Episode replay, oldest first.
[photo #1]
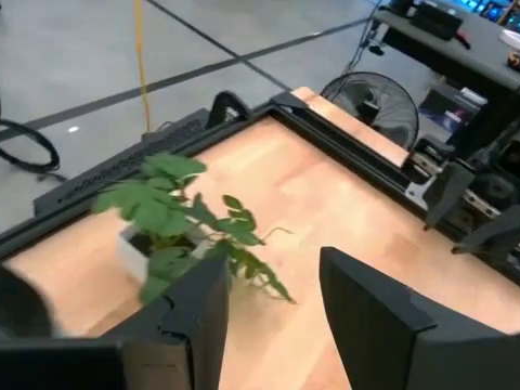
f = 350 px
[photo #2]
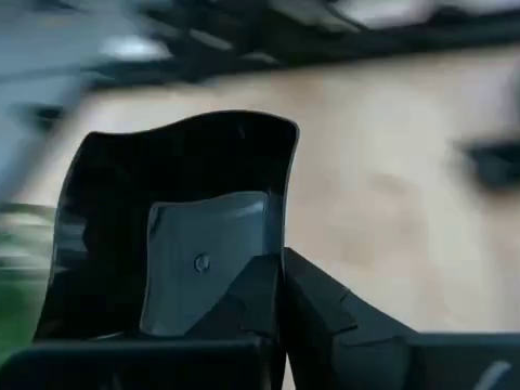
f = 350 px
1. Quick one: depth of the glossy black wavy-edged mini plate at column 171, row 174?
It's 0.14 meters away.
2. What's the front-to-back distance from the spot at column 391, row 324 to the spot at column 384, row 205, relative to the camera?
0.28 meters behind.
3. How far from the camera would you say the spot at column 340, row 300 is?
Close to 0.07 meters.
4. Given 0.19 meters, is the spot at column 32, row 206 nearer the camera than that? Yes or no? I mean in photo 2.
no
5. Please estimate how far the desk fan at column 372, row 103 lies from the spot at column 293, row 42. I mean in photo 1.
It's about 1.82 meters.
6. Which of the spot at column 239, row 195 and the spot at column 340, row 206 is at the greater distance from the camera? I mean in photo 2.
Probably the spot at column 340, row 206.
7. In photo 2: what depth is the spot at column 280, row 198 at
Maybe 0.13 meters.
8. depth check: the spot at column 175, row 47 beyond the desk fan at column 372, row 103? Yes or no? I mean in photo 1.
yes
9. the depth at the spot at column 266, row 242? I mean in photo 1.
About 0.47 meters from the camera.
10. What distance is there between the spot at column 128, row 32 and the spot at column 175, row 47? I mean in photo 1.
My estimate is 0.36 meters.
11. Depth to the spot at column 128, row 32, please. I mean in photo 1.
Roughly 2.52 meters.
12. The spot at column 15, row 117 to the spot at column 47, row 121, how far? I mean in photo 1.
Approximately 0.14 meters.
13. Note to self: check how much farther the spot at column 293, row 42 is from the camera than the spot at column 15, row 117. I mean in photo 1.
The gap is 1.74 meters.
